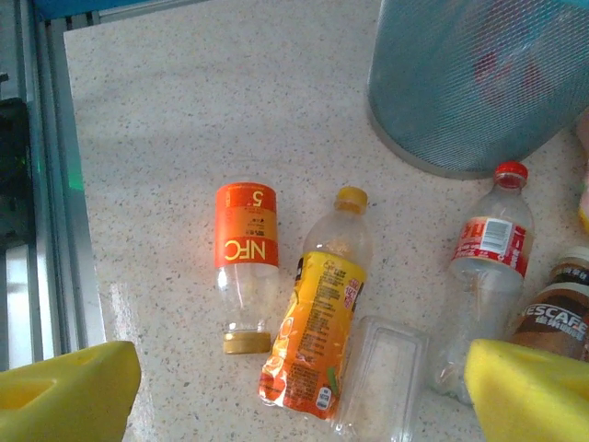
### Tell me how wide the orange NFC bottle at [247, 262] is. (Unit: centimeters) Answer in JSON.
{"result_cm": 5.3}

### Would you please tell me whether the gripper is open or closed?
It is open.

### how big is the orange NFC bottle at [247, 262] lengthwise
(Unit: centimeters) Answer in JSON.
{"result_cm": 14.8}

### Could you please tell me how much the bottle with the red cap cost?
Sorry, the photo can't show that.

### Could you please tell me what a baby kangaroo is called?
A joey.

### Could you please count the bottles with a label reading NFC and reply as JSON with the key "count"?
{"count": 1}

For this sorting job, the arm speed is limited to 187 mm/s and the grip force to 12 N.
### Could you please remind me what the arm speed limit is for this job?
The arm speed limit is 187 mm/s.

